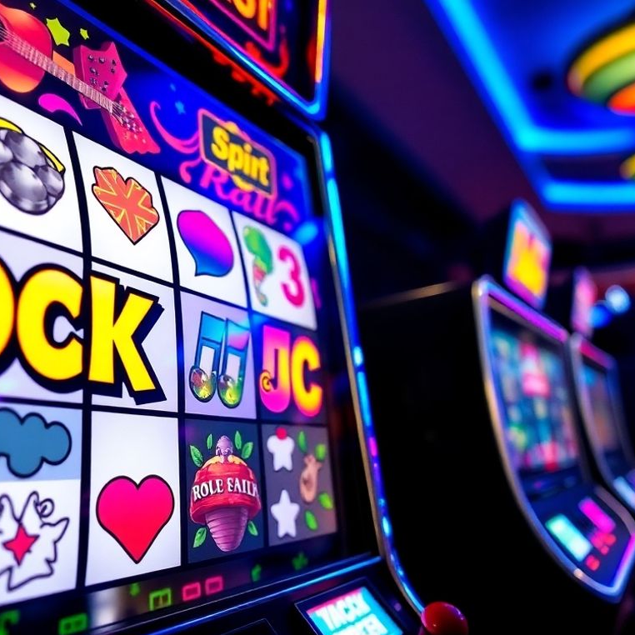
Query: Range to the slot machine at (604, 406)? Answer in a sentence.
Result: The distance from the camera to the slot machine at (604, 406) is 2.52 m.
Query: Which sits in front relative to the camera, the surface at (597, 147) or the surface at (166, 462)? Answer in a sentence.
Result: Out of the surface at (597, 147) and the surface at (166, 462), closest to the camera is the surface at (166, 462).
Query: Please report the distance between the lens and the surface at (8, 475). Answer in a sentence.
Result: The surface at (8, 475) lies at roughly 0.67 m from the camera.
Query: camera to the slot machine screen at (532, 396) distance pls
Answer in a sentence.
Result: The estimated depth of the slot machine screen at (532, 396) from the camera is 1.71 m.
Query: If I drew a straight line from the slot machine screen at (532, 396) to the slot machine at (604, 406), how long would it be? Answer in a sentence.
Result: Measured point to point, the slot machine screen at (532, 396) and the slot machine at (604, 406) are 0.99 m apart.
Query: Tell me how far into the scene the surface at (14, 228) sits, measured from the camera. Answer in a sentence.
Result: The scene depth at the surface at (14, 228) is 0.71 m.
